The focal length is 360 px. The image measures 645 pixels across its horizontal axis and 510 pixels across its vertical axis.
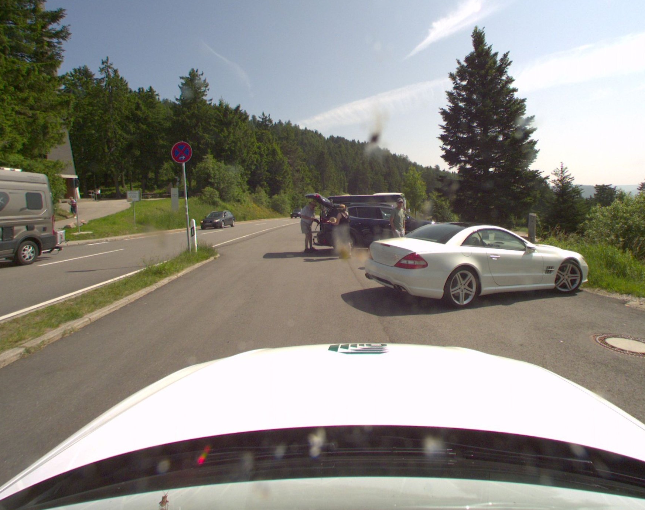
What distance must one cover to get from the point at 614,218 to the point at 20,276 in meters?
28.5

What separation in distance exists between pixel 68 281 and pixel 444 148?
1728 centimetres

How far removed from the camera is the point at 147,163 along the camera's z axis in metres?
62.7

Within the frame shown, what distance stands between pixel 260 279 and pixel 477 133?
15236 millimetres

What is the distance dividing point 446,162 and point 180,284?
18268mm

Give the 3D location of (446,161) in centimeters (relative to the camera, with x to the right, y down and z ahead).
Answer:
(773, -568, 2108)

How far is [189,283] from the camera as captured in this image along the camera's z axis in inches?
307

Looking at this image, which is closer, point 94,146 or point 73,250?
point 73,250

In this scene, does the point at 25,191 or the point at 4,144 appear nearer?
the point at 25,191

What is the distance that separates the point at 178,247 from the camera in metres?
14.6

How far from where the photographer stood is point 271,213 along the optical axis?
66.3m

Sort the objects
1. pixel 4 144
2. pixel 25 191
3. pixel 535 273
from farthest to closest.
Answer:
1. pixel 4 144
2. pixel 25 191
3. pixel 535 273

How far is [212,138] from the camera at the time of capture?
57.7 metres

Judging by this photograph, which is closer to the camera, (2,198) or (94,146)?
(2,198)

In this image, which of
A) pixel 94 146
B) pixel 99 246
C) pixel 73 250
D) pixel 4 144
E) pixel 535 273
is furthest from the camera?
pixel 94 146

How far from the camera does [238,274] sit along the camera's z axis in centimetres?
841

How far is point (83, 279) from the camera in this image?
8300mm

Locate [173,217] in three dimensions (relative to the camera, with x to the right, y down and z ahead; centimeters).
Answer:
(-1302, -344, 3294)

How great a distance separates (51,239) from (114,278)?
5385mm

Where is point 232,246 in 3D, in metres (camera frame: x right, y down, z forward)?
(-3.38, -0.36, 14.14)

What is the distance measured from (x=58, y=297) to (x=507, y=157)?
1804 cm

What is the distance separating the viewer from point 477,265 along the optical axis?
5.63 meters

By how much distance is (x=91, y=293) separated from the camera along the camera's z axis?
21.5ft
